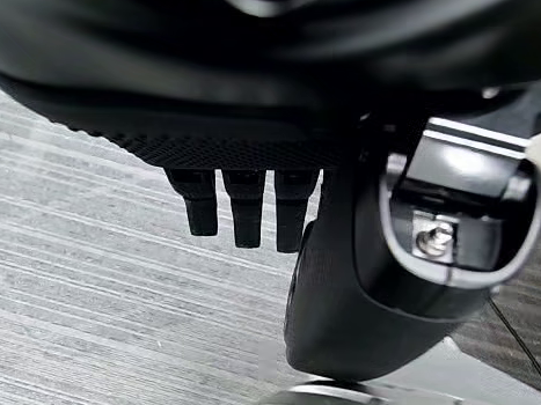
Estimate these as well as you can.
<question>Give me the range from the camera to the surface at (x=392, y=250). Report lengths in mm.</question>
<answer>60</answer>
<question>Given the surface at (x=130, y=230) and the surface at (x=291, y=131), return the one closer to the camera.</question>
<answer>surface at (x=291, y=131)</answer>
<question>checking depth order, the surface at (x=529, y=300) or the surface at (x=482, y=148) nearer the camera?</question>
<answer>surface at (x=482, y=148)</answer>
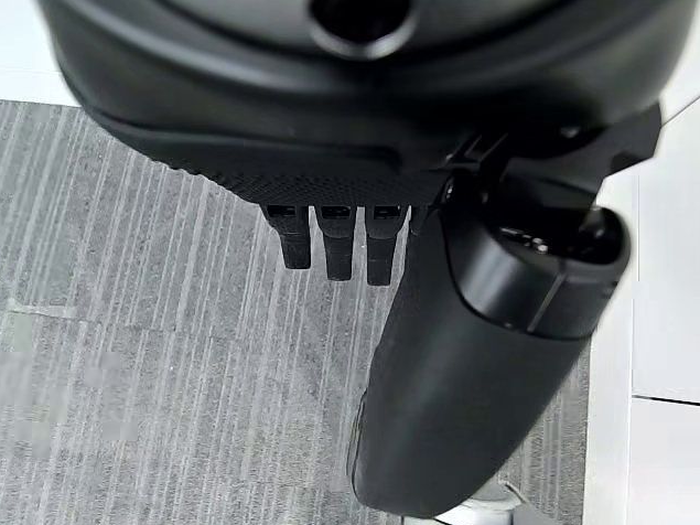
<question>Give me the range from the camera to the surface at (x=497, y=414). Report lengths in mm.</question>
<answer>69</answer>
<question>Given the surface at (x=434, y=190) and the surface at (x=561, y=394), return the one closer to the camera.</question>
<answer>surface at (x=434, y=190)</answer>
<question>checking depth order, the surface at (x=389, y=424) or the surface at (x=241, y=456) nearer the camera?</question>
<answer>surface at (x=389, y=424)</answer>
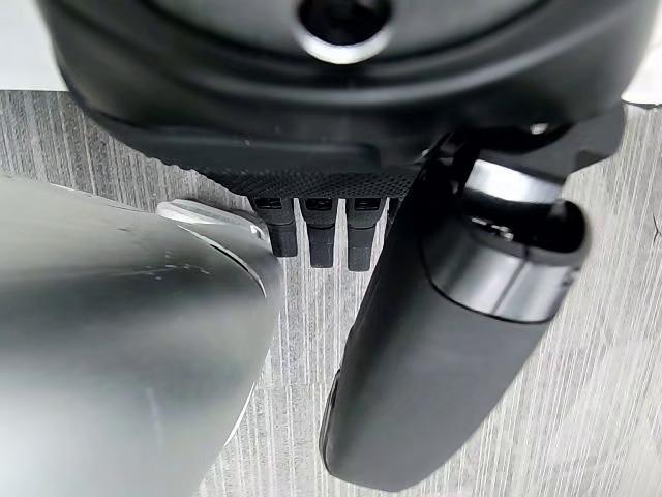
<question>Give me the range from the camera to the surface at (x=68, y=381). Report lengths in mm.</question>
<answer>62</answer>
<question>Given the surface at (x=37, y=269) and the surface at (x=51, y=166), return the one closer to the camera.</question>
<answer>surface at (x=37, y=269)</answer>
<question>checking depth order, the surface at (x=104, y=267) or the surface at (x=212, y=110) nearer the camera?</question>
<answer>surface at (x=212, y=110)</answer>
